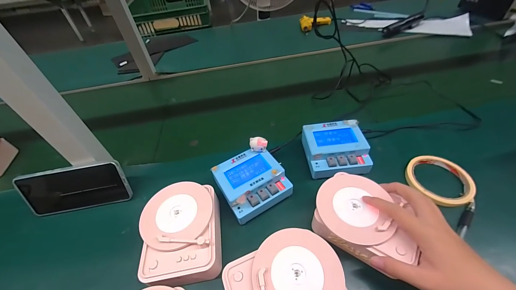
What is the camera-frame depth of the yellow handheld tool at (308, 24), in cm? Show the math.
Edges: (299, 20), (330, 23)
Physical size across the line of sight: about 13.3 cm
Size in the image = sqrt((330 - 299)^2 + (23 - 20)^2) = 31 px
Focal length: about 220 px
Depth = focal length * physical size / size in the image = 220 * 13.3 / 31 = 94.4 cm
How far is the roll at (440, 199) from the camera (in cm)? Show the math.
Edges: (411, 159), (473, 202)
Physical size across the line of sight: about 12.4 cm
Size in the image = sqrt((473 - 411)^2 + (202 - 159)^2) = 75 px
Depth = focal length * physical size / size in the image = 220 * 12.4 / 75 = 36.4 cm
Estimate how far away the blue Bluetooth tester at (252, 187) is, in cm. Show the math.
Edges: (224, 197), (281, 165)
Physical size across the line of sight: about 11.1 cm
Size in the image = sqrt((281 - 224)^2 + (197 - 165)^2) = 65 px
Depth = focal length * physical size / size in the image = 220 * 11.1 / 65 = 37.6 cm
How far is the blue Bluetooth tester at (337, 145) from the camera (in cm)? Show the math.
Edges: (304, 153), (369, 145)
Physical size across the line of sight: about 12.0 cm
Size in the image = sqrt((369 - 304)^2 + (153 - 145)^2) = 65 px
Depth = focal length * physical size / size in the image = 220 * 12.0 / 65 = 40.6 cm
